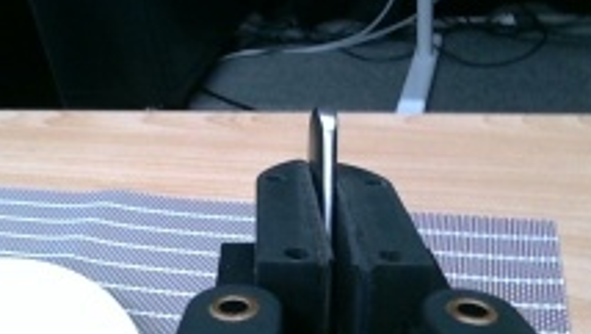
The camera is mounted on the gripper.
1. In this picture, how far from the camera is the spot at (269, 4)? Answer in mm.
2036 mm, roughly.
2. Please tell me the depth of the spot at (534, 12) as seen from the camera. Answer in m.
About 1.863 m from the camera.
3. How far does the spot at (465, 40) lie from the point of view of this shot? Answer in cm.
180.2 cm, roughly.
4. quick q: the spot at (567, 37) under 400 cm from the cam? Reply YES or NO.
YES.
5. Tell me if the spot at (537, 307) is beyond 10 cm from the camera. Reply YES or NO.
YES.
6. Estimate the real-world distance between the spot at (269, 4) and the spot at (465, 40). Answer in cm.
Best guess: 65.9 cm.
